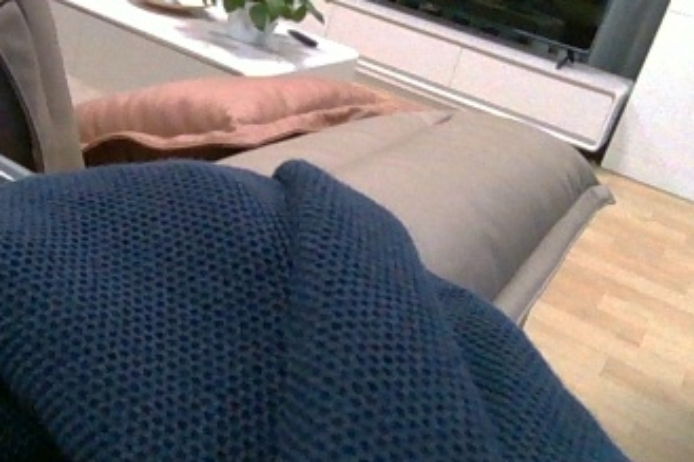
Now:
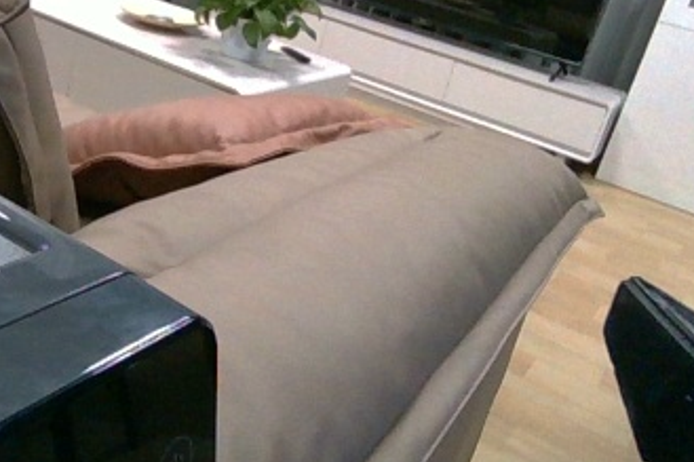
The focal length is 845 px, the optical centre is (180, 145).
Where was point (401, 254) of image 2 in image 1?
[416, 236]
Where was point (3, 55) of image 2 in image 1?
[16, 29]
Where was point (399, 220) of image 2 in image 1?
[414, 202]
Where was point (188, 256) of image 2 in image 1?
hidden
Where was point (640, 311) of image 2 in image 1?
on the gripper
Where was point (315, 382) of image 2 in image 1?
hidden
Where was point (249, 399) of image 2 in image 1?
hidden
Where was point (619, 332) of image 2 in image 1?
on the gripper
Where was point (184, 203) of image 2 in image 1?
hidden
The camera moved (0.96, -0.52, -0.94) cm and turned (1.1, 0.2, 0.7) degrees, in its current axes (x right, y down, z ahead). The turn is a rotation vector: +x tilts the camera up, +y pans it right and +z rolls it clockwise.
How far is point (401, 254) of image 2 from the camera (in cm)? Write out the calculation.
In image 1: (416, 236)
Lens distortion: small
With the camera's turn undone = (416, 236) rotated by (-1.1, -0.2, -0.7) degrees = (415, 249)
Shift in x = 415 - 401 = 14 px
Pixels from centre = 415 - 180 = 235 px
Depth = (focal length * move right - pixels from centre * move ahead) / shift = (845 * 0.96 - 235 * (-0.94)) / 14 = (811.2 - (-220.9)) / 14 = 1032.1 / 14 = 73.7 cm
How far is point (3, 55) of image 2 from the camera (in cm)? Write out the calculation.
In image 1: (16, 29)
Lens distortion: small
With the camera's turn undone = (16, 29) rotated by (-1.1, -0.2, -0.7) degrees = (12, 47)
Shift in x = 12 - 3 = 9 px, too small to triangulate
Depth ≈ 65.1 cm
